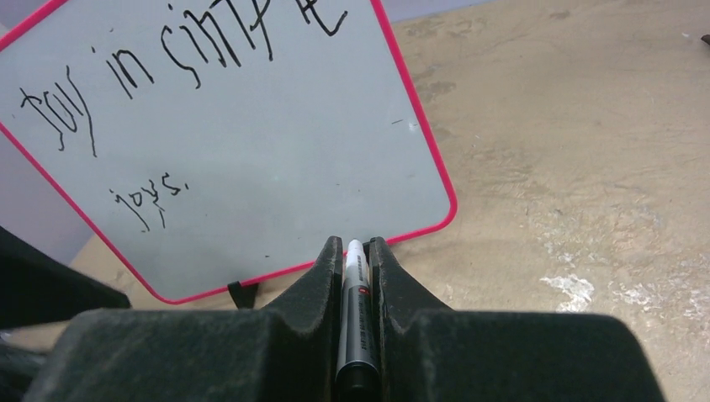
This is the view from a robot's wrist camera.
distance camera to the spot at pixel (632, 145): 0.30 metres
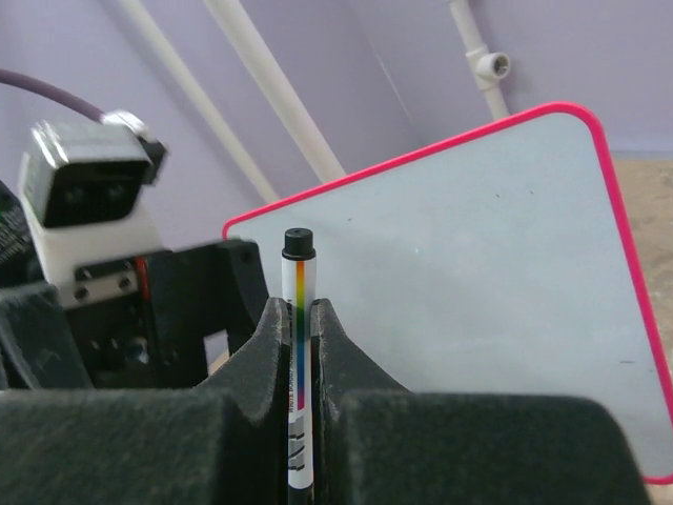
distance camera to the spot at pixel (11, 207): 0.22 metres
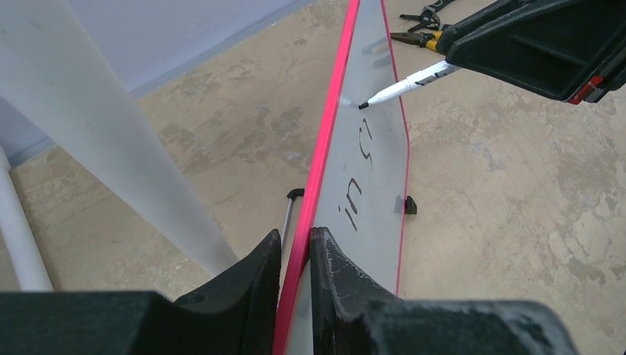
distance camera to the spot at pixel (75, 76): 0.08 metres
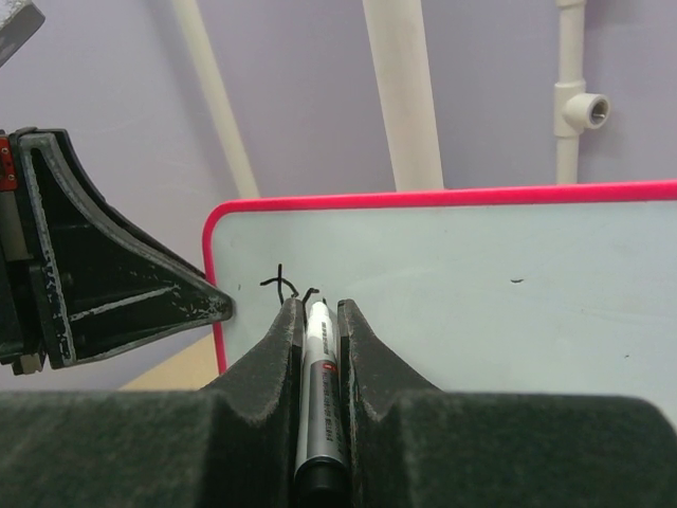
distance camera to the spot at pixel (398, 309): 0.20 metres
